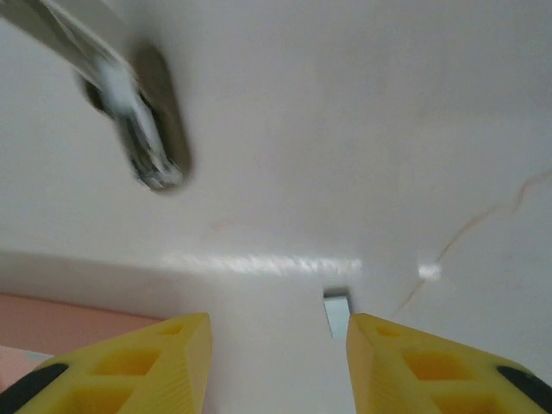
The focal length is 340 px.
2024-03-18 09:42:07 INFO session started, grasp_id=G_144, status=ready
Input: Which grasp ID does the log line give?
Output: The grasp ID in the log line is G_144.
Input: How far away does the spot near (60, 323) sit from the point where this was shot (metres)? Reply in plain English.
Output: About 0.19 m.
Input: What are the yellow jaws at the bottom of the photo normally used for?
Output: Gripping and picking things up
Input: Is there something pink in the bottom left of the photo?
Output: Yes, there is
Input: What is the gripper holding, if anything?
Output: Nothing
